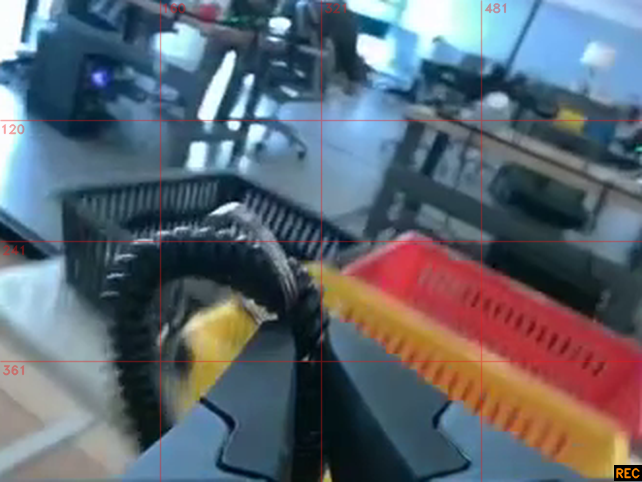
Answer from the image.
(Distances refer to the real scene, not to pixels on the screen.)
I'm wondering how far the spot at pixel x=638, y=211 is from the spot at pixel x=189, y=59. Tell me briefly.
Estimated: 236.5 cm.
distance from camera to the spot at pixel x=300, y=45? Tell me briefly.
It's 385.3 cm away.
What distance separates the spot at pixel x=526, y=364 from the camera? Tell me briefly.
Roughly 38.2 cm from the viewpoint.
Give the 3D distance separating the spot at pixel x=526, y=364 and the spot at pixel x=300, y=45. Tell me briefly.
It's about 370.0 cm.
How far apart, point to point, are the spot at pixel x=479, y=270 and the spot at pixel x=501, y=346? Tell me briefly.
About 4.7 cm apart.
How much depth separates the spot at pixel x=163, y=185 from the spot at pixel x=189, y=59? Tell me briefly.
313.6 cm behind.
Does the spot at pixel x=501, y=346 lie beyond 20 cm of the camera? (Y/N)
Y
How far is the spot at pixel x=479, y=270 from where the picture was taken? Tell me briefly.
Depth: 39.3 cm.
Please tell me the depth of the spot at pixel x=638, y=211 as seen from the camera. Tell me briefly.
About 272.1 cm.
